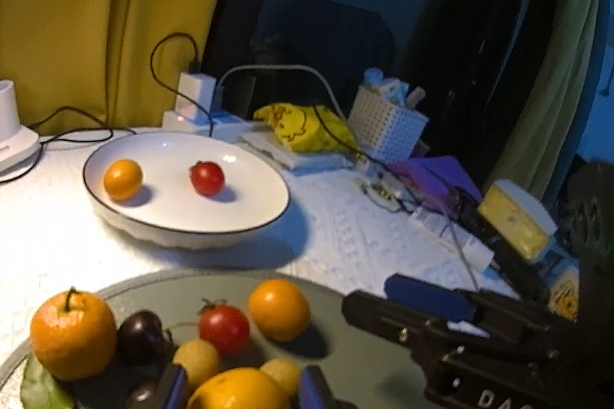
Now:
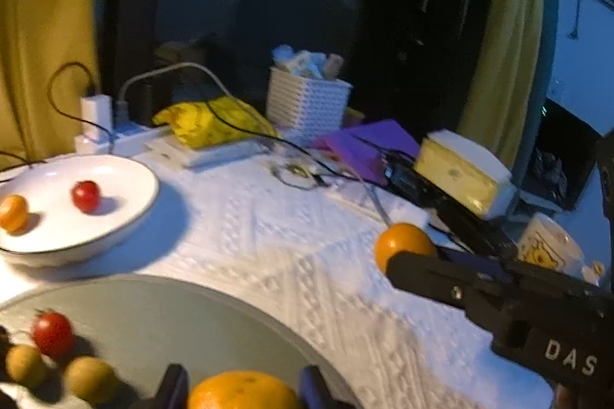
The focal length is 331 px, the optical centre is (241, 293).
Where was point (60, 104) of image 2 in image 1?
[159, 73]
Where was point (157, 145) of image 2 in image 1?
[254, 139]
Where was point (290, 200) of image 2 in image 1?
[384, 221]
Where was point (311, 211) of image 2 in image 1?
[403, 235]
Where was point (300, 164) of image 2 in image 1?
[384, 186]
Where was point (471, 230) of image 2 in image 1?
[517, 272]
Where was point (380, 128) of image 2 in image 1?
[443, 163]
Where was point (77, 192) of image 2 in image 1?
[199, 172]
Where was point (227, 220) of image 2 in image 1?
[340, 231]
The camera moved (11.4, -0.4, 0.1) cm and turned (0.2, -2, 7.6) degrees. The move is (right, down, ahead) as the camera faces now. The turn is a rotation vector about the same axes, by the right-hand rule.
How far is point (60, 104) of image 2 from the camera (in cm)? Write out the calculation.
In image 1: (159, 73)
Lens distortion: too large to triangulate
Depth ≈ 33.2 cm
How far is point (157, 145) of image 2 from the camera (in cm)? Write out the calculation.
In image 1: (254, 139)
Lens distortion: too large to triangulate
Depth ≈ 39.1 cm
